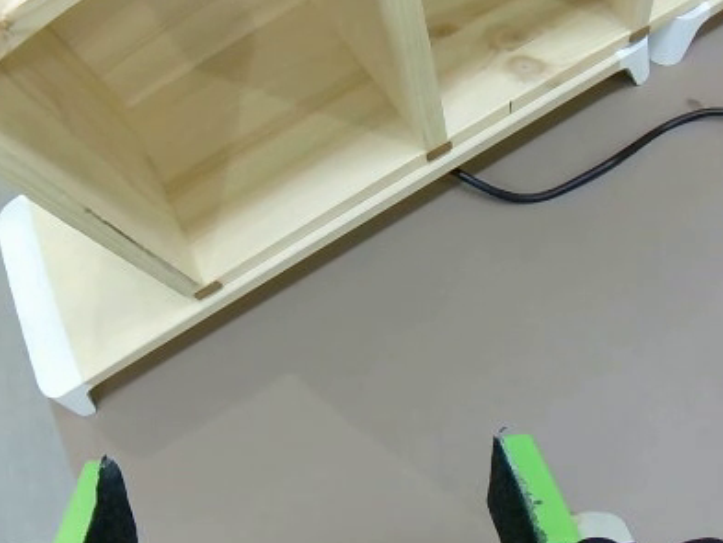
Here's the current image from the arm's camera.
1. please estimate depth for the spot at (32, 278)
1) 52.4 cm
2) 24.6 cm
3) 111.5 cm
1
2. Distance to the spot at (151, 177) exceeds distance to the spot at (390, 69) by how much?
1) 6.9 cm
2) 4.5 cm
1
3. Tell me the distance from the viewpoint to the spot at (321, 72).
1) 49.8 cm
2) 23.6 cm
1
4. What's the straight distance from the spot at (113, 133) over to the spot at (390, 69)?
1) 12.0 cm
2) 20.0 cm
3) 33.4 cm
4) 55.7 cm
2
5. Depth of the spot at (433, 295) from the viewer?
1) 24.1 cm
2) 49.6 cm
2
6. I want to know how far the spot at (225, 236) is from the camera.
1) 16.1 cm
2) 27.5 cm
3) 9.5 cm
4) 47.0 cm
4
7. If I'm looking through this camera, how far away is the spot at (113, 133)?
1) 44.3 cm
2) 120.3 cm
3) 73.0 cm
1
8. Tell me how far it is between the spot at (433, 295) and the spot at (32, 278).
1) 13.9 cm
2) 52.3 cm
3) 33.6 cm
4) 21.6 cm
3
